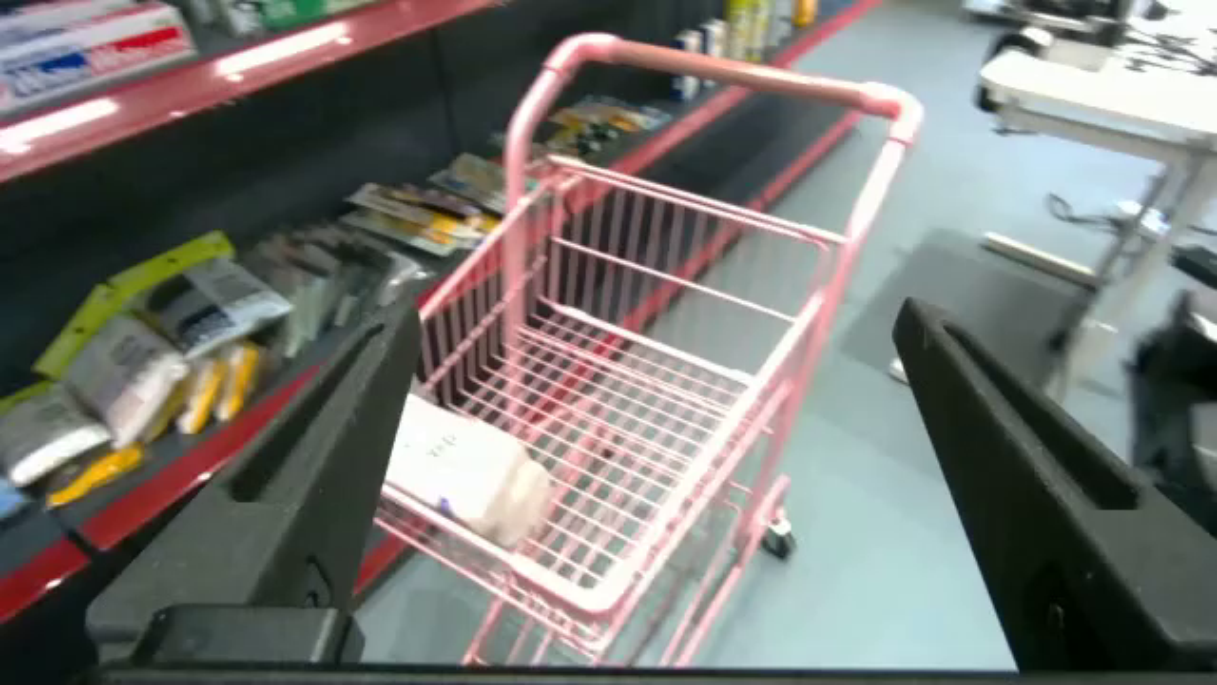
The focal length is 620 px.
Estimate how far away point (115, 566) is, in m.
0.78
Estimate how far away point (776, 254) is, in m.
1.76
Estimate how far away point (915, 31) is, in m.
2.76
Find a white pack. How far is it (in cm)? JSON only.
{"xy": [468, 476], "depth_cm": 49.0}
